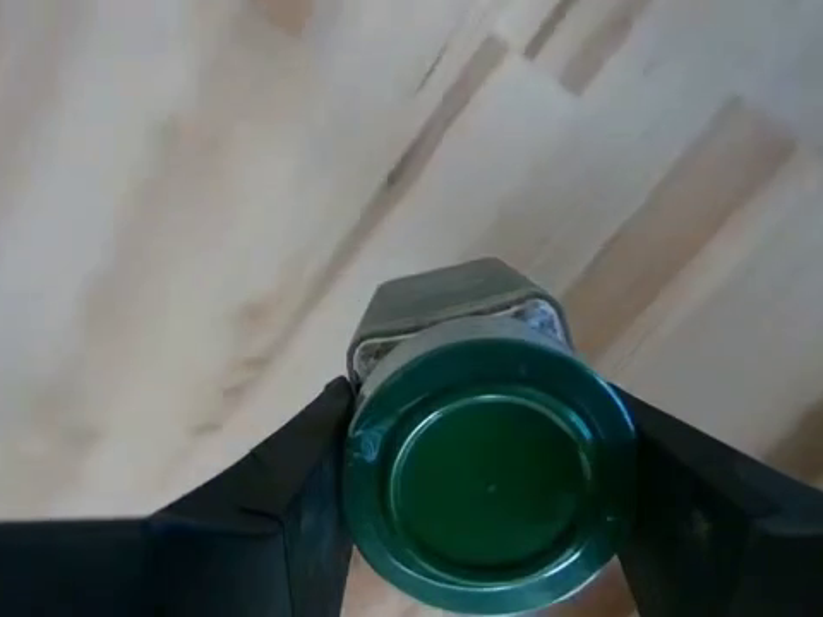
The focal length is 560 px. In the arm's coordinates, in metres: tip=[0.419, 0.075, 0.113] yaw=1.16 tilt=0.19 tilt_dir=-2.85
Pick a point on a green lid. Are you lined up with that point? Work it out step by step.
Green lid: at (489, 477)
Spot straight below the gripper: (479, 406)
Offset right in the picture ≈ 0.001 m
Offset up in the picture ≈ 0.002 m
Picture right, in the arm's axes = (cos(yaw), sin(yaw)) = (cos(1.16), sin(1.16)) = (0.399, 0.917)
Picture up, in the arm's axes = (-sin(yaw), cos(yaw)) = (-0.917, 0.399)
Move = offset right × picture right + offset up × picture up = 0.001 × (0.399, 0.917) + 0.002 × (-0.917, 0.399) = (-0.001, 0.002) m
Target = tip + move = (0.419, 0.075) + (-0.001, 0.002) = (0.418, 0.077) m
Distance to move = √((-0.001)² + 0.002²) = 0.002 m
Lined up (within 0.02 m)? 0.002 < 0.02, so yes
